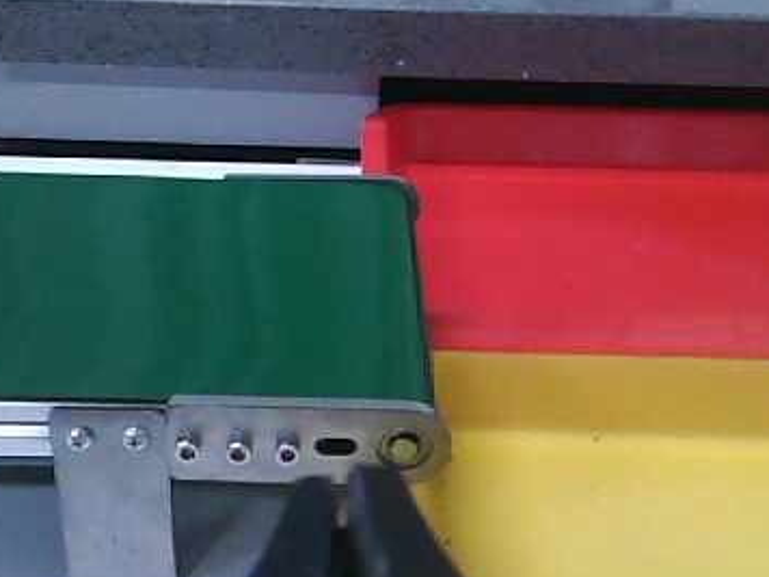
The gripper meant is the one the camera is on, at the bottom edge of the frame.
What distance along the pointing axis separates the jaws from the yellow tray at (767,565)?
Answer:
around 19.1 centimeters
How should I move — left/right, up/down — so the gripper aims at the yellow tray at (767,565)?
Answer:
13.2 centimeters right / 14.0 centimeters down
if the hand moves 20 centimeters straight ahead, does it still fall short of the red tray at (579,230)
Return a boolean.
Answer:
true
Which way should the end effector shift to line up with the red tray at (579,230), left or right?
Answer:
right
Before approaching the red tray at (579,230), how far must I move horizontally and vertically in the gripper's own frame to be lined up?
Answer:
11.6 centimeters right / 10.4 centimeters down
